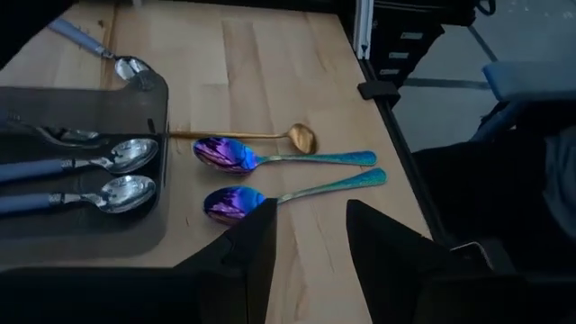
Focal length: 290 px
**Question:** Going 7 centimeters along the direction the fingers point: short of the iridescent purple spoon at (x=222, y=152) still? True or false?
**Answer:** True

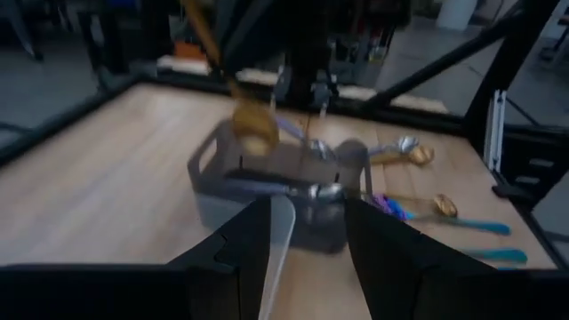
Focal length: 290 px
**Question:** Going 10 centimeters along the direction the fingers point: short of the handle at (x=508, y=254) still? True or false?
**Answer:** True

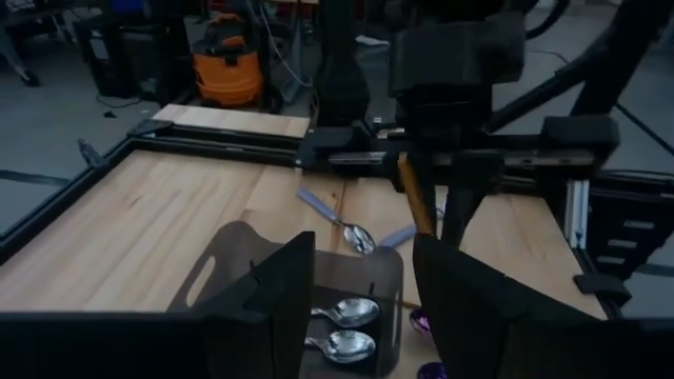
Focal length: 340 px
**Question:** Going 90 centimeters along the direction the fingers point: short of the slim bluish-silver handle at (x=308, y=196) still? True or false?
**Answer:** False

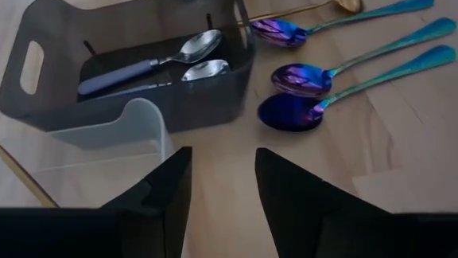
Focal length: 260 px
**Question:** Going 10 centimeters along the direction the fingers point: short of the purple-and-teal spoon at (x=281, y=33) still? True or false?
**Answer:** True

